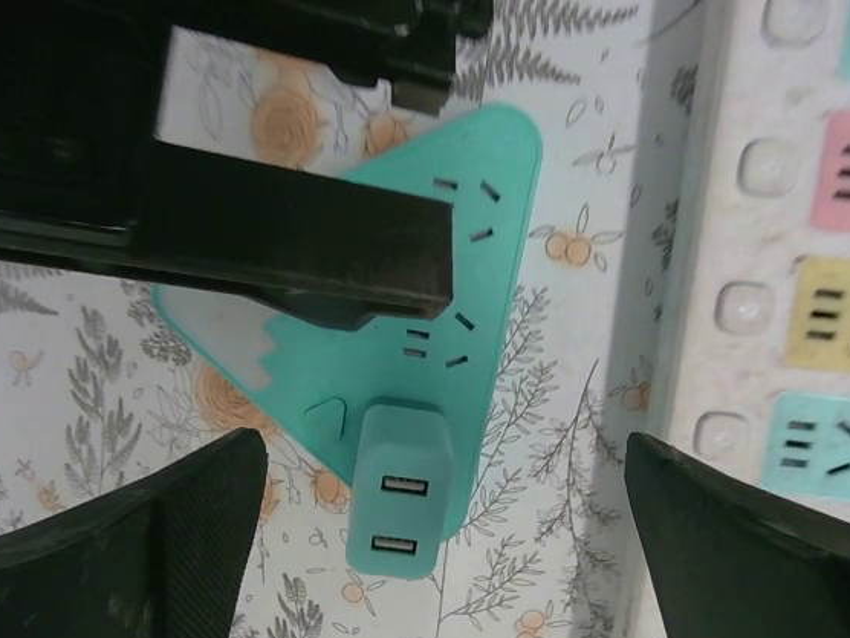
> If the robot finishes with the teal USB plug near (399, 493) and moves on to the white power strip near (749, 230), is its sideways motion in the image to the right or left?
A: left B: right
B: right
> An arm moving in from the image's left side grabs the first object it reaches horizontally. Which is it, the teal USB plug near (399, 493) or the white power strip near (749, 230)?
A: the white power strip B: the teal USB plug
B: the teal USB plug
